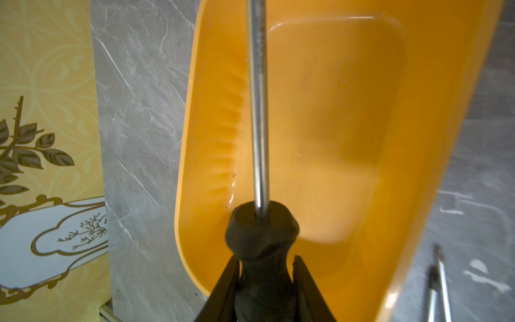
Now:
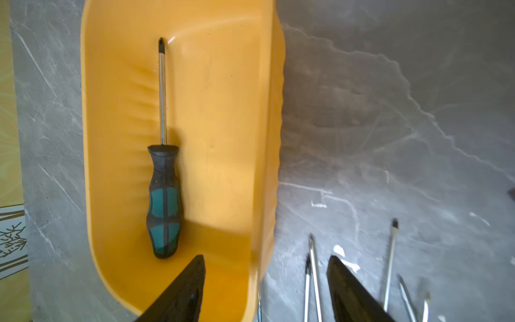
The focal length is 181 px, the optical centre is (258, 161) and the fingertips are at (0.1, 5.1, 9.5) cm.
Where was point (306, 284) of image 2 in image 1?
[431, 300]
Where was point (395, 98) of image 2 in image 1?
out of view
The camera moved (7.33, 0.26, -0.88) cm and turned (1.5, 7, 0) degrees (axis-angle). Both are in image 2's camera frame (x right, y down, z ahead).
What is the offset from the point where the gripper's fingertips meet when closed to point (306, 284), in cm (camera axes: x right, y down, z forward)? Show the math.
In image 1: (431, 300)
Lens distortion: small
Without the rotation = (431, 300) rotated by (-1.5, -7, 0) degrees = (396, 293)
Shift in x = 396 − 306 = 90 px
Pixels from centre = 396 − 258 = 138 px
Depth = (focal length × move right − pixels from centre × move ahead) / shift = (181 × 7.33 − 138 × (-0.88)) / 90 = (1326.73 − (-121.44)) / 90 = 1448.17 / 90 = 16.1 cm
Right of the camera ≈ 4.3 cm
Down from the camera ≈ 10.3 cm
Offset = (right, down, depth) − fingertips = (4.3, 10.3, 16.1) − (0.1, 5.1, 9.5) = (4.2, 5.2, 6.6) cm
If I closed now, would that point be between the fingertips? no
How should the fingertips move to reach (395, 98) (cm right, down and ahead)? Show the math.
In image 1: out of view, so can't triangulate
Depth ≈ 13.5 cm
Right of the camera ≈ 10.2 cm
Down from the camera ≈ -4.4 cm
Offset = (right, down, depth) − fingertips = (10.2, -4.4, 13.5) − (0.1, 5.1, 9.5) = (10.1, -9.5, 4.0) cm
If I closed now, would that point be between the fingertips? no
